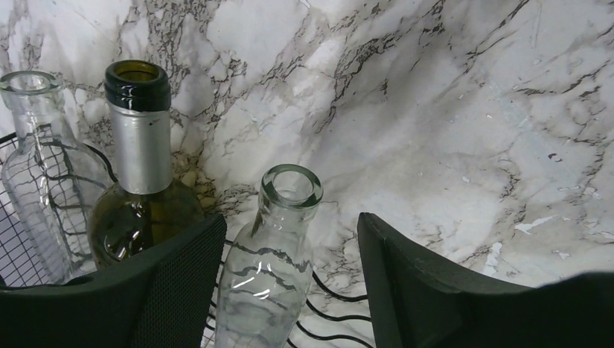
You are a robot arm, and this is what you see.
### If I'm looking through this camera, how far away is the point at (117,251) in centimetres?
19.6 cm.

### If I'm looking through this camera, how far away is the point at (510,184) in centimetres?
16.8 cm.

### If I'm looking through this camera, how far away is the green bottle seen at (140,176) in centimetres?
17.5 cm.

### If I'm looking through this camera, how far away is the marble table seen at (449,108) in centimetres?
15.8 cm.

### If I'm looking through this camera, how far away is the point at (329,299) in centimetres?
27.8 cm.

### If I'm looking through this camera, how far away is the point at (194,27) in centimetres?
18.4 cm.

### Estimate the camera's range to the point at (277,153). (in centimetres)
21.1 cm.

### distance the marble table seen at (449,108) and the green bottle seen at (140,176)
(in centimetres)
16.5 cm.

